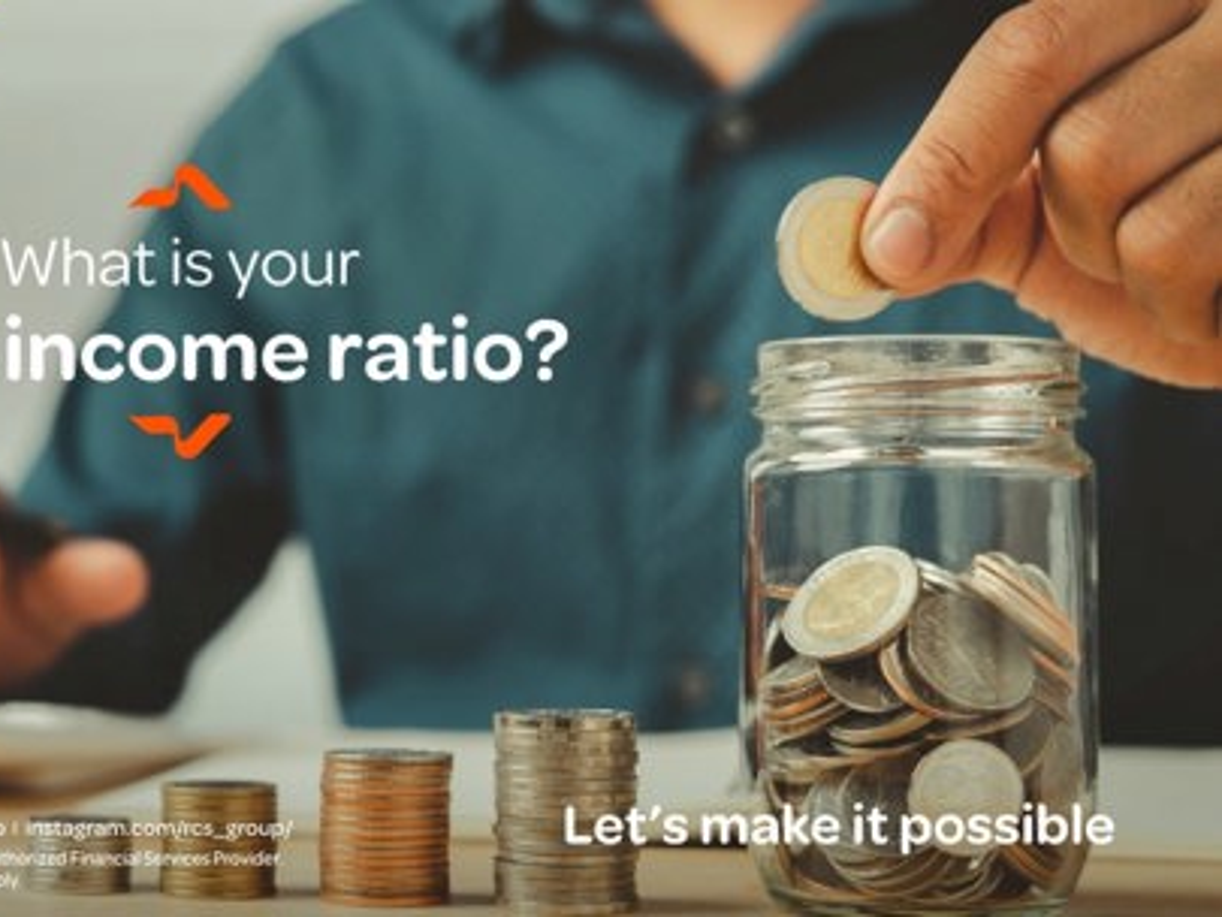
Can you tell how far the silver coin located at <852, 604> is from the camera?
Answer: Approximately 58.8 cm
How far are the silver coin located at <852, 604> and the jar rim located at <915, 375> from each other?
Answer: Approximately 4.5 cm
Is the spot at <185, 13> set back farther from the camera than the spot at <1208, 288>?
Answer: Yes
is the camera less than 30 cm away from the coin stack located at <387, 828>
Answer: No
